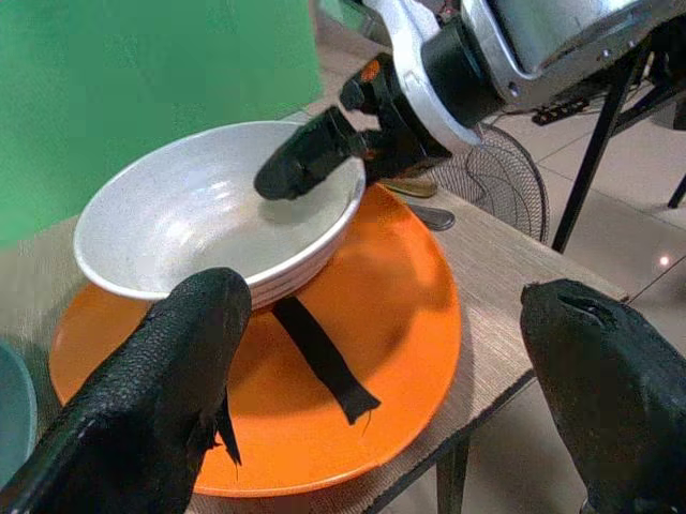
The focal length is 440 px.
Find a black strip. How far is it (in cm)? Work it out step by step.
Location: (321, 359)
Opposite edges: (309, 367), (336, 348)
Span in pixels = √((336 − 309)² + (367 − 348)²) = 33 px
Real span ≈ 1.8 cm
Distance = focal length × real span / span in pixels = 440 × 1.8 / 33 = 24.0 cm
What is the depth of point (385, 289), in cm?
26.7
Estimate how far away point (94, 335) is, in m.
0.259
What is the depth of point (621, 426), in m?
0.069
